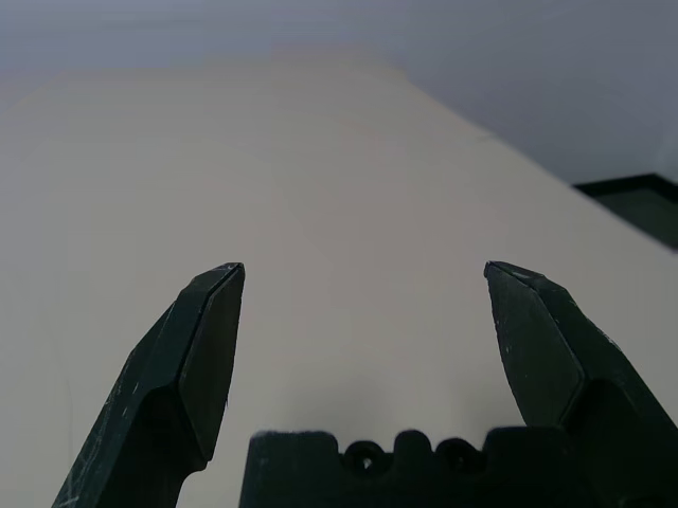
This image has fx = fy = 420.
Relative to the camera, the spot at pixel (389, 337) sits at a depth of two hundred twenty-six millimetres.
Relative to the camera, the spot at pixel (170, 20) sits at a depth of six hundred nineteen millimetres.
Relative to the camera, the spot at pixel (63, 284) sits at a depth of two hundred seventy-seven millimetres.
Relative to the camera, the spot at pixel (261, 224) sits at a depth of three hundred twenty-nine millimetres.
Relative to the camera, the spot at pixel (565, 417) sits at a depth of eighty-one millimetres.
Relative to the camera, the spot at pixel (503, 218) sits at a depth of three hundred twenty-three millimetres.
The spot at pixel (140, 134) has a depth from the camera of five hundred sixteen millimetres.
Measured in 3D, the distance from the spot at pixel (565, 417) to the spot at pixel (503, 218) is two hundred sixty-four millimetres.
